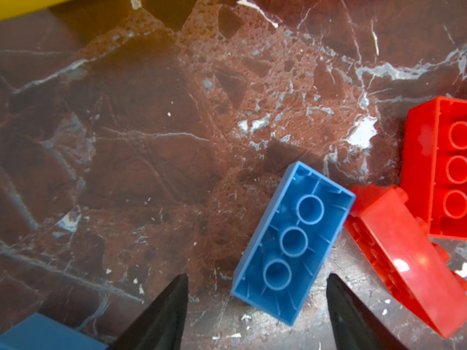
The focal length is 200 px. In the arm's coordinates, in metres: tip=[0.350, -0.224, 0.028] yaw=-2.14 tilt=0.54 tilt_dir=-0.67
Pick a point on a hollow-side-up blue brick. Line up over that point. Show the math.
Hollow-side-up blue brick: at (294, 242)
Going straight down, the gripper lands at: (256, 284)
Gap right in the image ~ 0.017 m
Gap up in the image ~ 0.019 m
Image right, in the arm's axes = (cos(yaw), sin(yaw)) = (cos(-2.14), sin(-2.14)) = (-0.539, -0.842)
Image up, in the arm's axes = (-sin(yaw), cos(yaw)) = (0.842, -0.539)
Move = gap right * image right + gap up * image up = 0.017 * (-0.539, -0.842) + 0.019 * (0.842, -0.539) = (0.007, -0.025) m
New position = tip + move = (0.350, -0.224) + (0.007, -0.025) = (0.357, -0.249) m
Length of the move = sqrt(0.007**2 + (-0.025)**2) = 0.026 m
Lined up already (within 0.02 m)? 0.026 >= 0.02, so no
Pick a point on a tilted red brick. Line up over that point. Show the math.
Tilted red brick: at (402, 258)
Going straight down, the gripper lands at: (256, 284)
Gap right in the image ~ 0.063 m
Gap up in the image ~ 0.015 m
Image right, in the arm's axes = (cos(yaw), sin(yaw)) = (cos(-2.14), sin(-2.14)) = (-0.539, -0.842)
Image up, in the arm's axes = (-sin(yaw), cos(yaw)) = (0.842, -0.539)
Move = gap right * image right + gap up * image up = 0.063 * (-0.539, -0.842) + 0.015 * (0.842, -0.539) = (-0.021, -0.061) m
New position = tip + move = (0.350, -0.224) + (-0.021, -0.061) = (0.329, -0.285) m
Length of the move = sqrt((-0.021)**2 + (-0.061)**2) = 0.065 m
Lined up already (within 0.02 m)? 0.065 >= 0.02, so no
